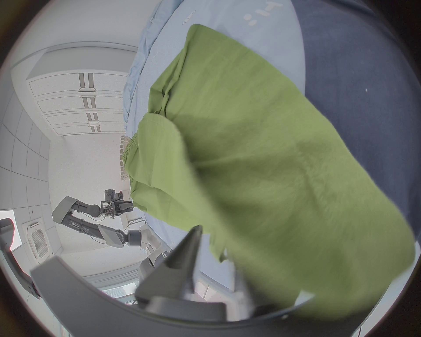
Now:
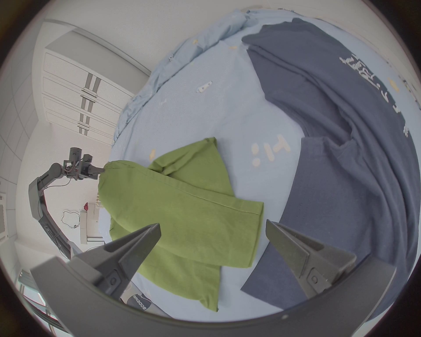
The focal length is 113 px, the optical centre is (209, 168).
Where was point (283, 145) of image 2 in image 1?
[274, 5]
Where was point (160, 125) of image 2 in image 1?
[157, 70]
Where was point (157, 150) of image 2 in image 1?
hidden
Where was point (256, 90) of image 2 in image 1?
out of view
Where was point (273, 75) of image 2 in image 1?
out of view
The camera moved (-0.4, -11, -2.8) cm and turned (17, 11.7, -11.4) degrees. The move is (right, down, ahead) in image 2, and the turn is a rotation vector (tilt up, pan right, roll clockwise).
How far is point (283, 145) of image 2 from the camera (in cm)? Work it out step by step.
Same point in image 1: (274, 5)
Lens distortion: too large to triangulate
Depth: about 12.4 cm
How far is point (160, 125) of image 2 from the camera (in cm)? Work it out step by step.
Same point in image 1: (157, 70)
Lens distortion: too large to triangulate
Depth: about 33.9 cm
